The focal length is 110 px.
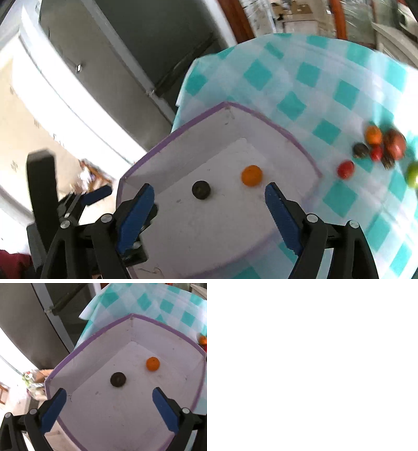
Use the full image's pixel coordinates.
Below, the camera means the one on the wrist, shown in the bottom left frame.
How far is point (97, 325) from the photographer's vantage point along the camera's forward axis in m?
0.284

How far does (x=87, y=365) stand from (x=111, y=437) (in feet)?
0.649

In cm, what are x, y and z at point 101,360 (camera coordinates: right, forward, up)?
(-0.6, 31.5, 1.9)

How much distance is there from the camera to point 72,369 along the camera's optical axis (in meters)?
0.251

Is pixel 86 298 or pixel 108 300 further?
pixel 86 298

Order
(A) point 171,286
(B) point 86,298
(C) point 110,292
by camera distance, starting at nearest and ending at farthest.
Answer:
1. (C) point 110,292
2. (A) point 171,286
3. (B) point 86,298

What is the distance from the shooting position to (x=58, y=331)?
534 millimetres

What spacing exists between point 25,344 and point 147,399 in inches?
33.95

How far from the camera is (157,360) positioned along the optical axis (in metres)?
0.269

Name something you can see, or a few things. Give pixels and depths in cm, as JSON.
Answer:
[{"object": "grey fridge", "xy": [29, 311], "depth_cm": 39.9}, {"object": "dark round fruit", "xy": [118, 379], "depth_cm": 27.1}]

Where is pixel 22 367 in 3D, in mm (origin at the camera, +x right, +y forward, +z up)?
(-927, 949, -19)

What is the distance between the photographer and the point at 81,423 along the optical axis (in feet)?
0.820

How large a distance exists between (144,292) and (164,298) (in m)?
0.143

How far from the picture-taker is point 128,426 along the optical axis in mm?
227

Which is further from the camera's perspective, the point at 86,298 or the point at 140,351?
the point at 86,298

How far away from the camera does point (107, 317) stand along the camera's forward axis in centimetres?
28.2

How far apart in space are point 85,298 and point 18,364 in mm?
972

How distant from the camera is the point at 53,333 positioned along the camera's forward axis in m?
0.549
